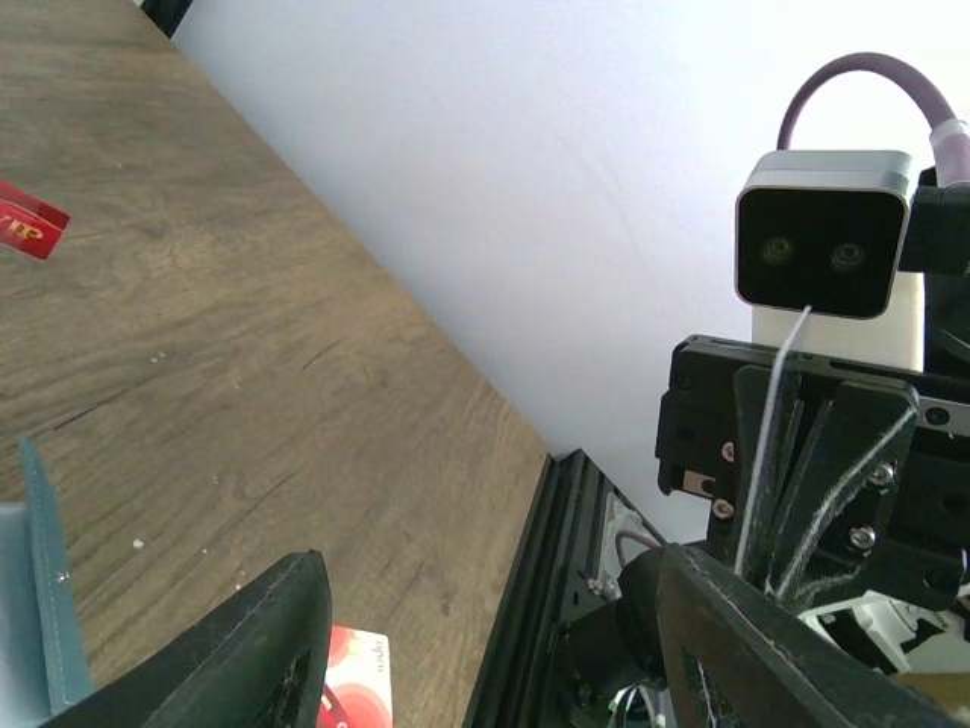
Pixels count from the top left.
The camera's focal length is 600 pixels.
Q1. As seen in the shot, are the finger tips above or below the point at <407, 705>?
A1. The finger tips appear above the point at <407, 705> in the shot.

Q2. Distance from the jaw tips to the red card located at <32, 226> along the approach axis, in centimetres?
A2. Around 30.8 cm forward.

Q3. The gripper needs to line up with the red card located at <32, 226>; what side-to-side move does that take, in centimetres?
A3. Maybe 29.5 cm to the left.

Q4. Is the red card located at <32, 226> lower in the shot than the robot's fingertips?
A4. No.

